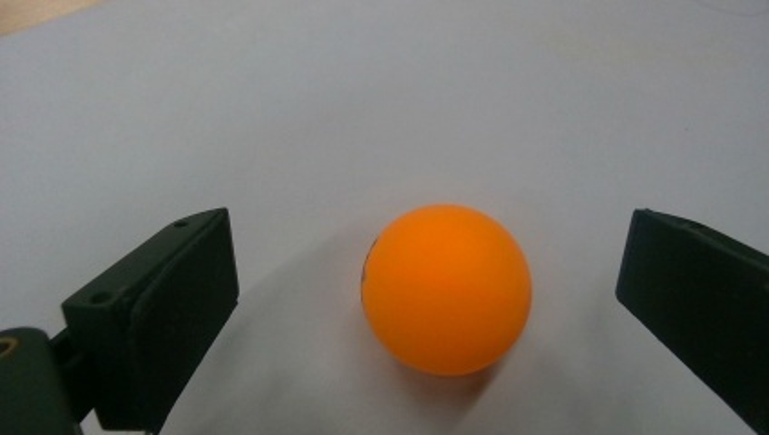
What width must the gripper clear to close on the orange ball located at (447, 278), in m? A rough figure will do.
0.04
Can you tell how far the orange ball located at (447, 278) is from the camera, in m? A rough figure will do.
0.08
